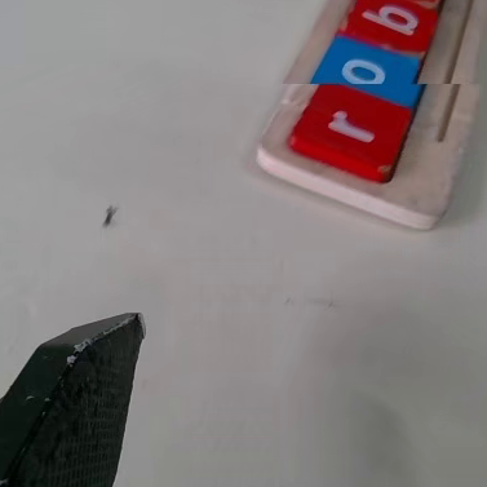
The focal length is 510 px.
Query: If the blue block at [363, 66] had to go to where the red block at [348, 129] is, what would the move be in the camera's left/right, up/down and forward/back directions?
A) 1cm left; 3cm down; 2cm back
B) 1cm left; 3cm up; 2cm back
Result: A)
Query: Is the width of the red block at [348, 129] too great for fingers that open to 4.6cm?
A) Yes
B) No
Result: B)
